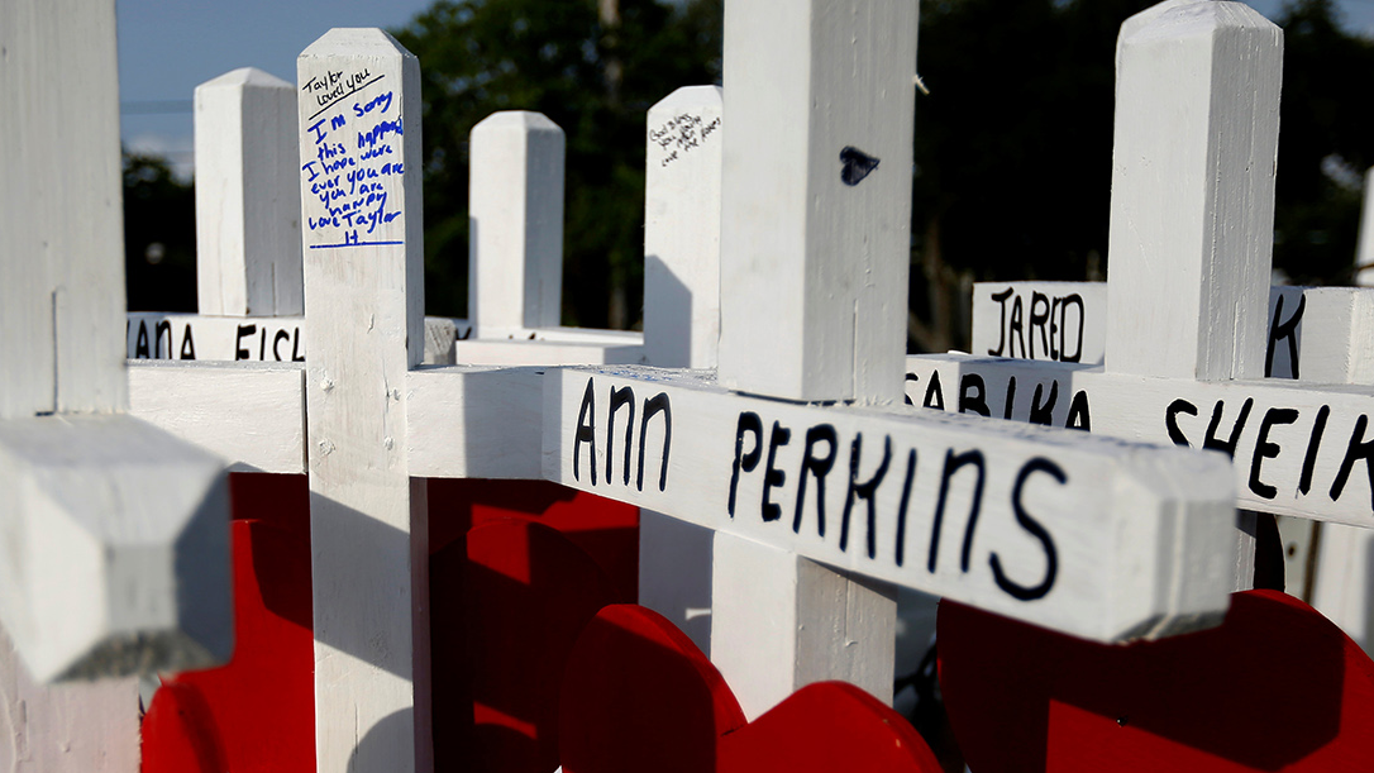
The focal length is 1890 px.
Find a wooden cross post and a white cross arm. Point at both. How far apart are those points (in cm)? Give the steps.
Wooden cross post: pixel (1192, 223), depth ≈ 119.6 cm
White cross arm: pixel (859, 488), depth ≈ 98.5 cm
Gap across the image ≈ 29.2 cm
Depth gap = 119.6 - 98.5 = 21.1 cm
Total distance = sqrt(gap across the image^2 + depth gap^2) = sqrt(29.2^2 + 21.1^2) = 36.0 cm
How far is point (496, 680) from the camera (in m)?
1.358
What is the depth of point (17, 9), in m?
0.978
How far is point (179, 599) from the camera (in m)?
0.790
